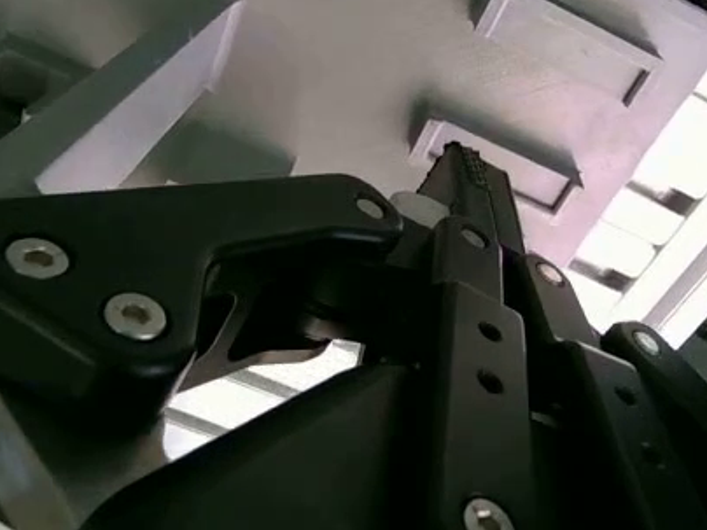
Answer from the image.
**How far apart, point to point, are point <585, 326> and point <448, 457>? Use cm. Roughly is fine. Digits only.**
6

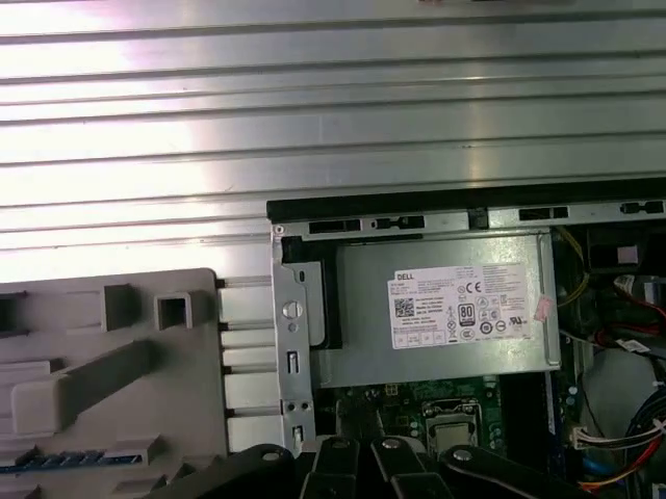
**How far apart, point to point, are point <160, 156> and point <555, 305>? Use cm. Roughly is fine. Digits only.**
34

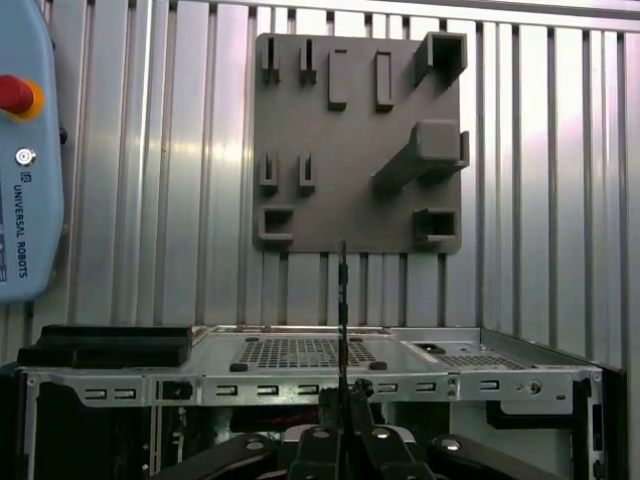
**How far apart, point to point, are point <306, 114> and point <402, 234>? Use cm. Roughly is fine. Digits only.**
15

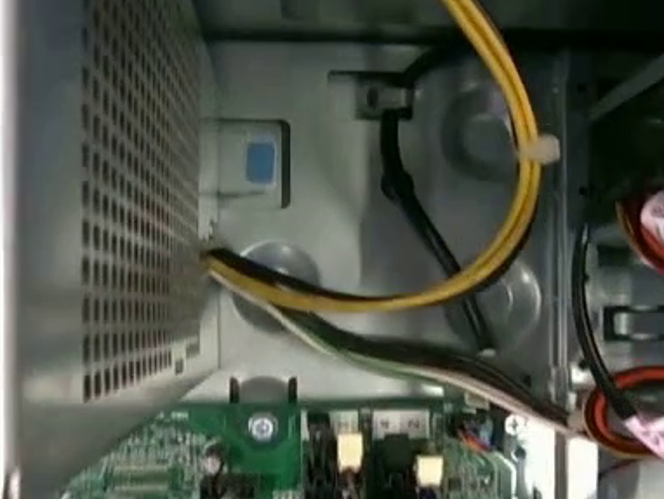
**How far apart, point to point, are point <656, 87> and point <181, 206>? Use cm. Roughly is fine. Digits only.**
12

